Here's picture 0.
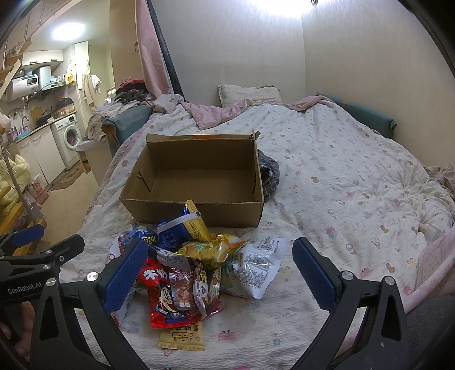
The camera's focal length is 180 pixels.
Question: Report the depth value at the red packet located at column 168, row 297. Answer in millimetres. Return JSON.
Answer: {"value_mm": 196}

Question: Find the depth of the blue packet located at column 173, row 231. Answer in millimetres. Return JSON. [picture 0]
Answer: {"value_mm": 257}

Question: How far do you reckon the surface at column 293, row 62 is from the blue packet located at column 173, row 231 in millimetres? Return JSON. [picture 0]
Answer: {"value_mm": 2027}

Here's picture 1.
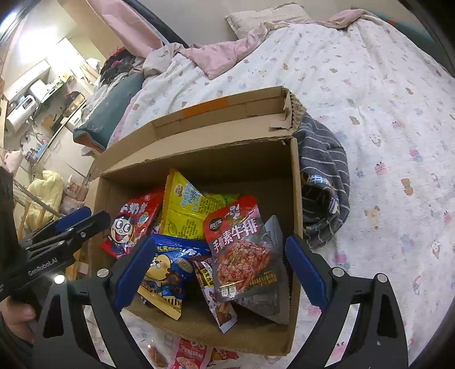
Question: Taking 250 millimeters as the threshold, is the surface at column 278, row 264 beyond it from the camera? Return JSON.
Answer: {"value": false}

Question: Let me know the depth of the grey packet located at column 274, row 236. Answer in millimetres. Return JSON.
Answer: {"value_mm": 159}

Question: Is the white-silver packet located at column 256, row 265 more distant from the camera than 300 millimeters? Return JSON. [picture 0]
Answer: {"value": false}

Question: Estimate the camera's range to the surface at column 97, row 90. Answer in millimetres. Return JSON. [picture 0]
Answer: {"value_mm": 2152}

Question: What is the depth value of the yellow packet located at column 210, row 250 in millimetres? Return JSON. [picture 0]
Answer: {"value_mm": 247}

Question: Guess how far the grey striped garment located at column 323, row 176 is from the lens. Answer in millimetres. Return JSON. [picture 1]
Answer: {"value_mm": 177}

